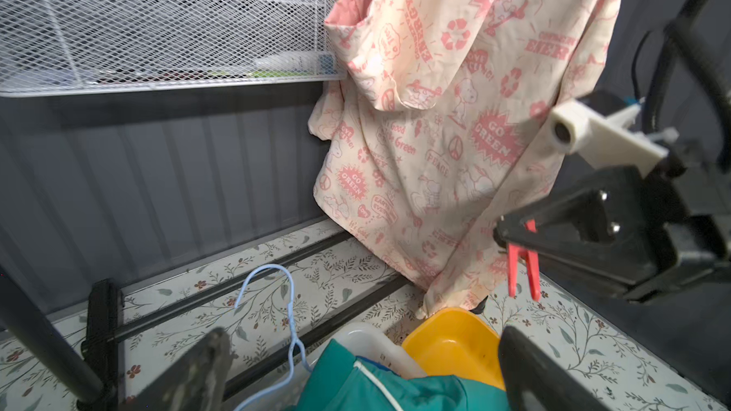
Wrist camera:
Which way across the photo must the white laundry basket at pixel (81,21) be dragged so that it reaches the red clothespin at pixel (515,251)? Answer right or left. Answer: right
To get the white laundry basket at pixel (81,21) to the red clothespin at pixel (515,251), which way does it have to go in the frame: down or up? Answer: down
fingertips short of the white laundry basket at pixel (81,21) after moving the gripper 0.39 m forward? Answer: no
